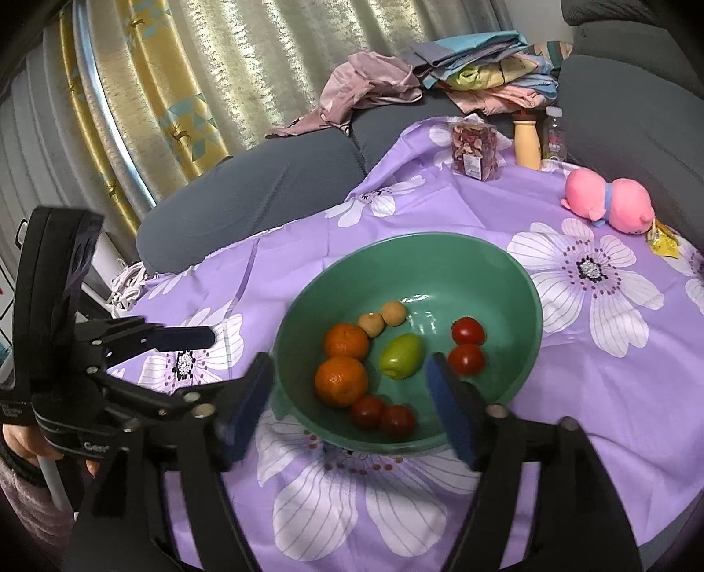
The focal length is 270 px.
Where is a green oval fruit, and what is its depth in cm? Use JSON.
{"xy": [401, 356], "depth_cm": 22.4}
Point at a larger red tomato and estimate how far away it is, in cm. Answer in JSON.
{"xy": [467, 330], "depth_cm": 22.0}
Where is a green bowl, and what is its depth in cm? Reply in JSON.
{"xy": [445, 276], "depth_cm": 26.2}
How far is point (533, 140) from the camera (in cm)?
45.3
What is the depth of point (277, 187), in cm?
62.2
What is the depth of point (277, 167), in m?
0.604
